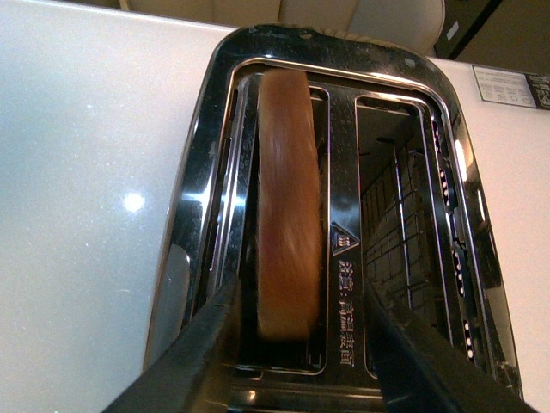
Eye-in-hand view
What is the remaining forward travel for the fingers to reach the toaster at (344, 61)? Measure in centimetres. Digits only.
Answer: 13.7
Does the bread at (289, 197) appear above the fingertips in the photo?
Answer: yes
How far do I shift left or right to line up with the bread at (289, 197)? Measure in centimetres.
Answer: 0.3 to the left
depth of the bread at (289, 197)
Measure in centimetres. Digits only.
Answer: 11.4
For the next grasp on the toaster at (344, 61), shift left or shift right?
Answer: right
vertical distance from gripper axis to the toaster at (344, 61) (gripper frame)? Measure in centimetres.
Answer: 4.6 up
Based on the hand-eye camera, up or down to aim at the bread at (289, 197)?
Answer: up
